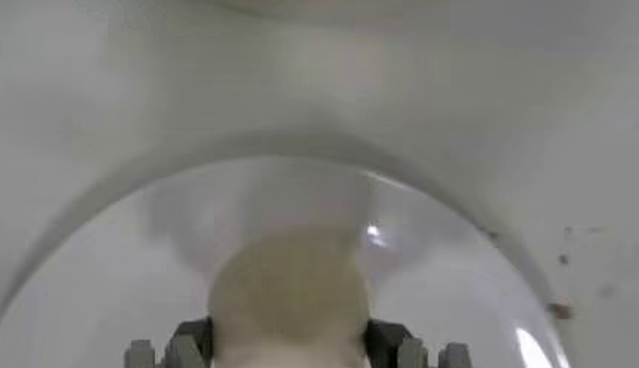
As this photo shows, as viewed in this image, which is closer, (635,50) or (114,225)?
(114,225)

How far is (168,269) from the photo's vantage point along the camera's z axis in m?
0.26

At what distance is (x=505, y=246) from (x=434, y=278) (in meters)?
0.05

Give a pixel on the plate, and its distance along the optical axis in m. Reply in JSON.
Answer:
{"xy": [86, 281], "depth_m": 0.244}

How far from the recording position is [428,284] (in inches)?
11.03

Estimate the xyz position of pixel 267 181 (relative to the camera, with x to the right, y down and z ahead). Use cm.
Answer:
(-2.9, -0.1, 26.5)

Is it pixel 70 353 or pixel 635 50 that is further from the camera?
pixel 635 50

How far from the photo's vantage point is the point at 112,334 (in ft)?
0.81

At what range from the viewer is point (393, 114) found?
0.30 m

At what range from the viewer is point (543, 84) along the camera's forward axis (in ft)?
1.06

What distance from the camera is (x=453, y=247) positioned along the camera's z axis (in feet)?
0.92

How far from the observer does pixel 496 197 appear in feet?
1.00

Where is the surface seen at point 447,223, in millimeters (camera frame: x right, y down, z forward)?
(71, 23, 281)

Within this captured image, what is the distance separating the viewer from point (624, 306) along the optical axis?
0.31 m

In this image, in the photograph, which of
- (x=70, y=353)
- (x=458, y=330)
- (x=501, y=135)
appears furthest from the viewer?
(x=501, y=135)

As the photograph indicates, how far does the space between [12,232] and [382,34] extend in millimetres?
249

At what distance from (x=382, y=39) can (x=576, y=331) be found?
0.21 m

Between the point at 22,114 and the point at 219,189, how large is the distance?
125mm
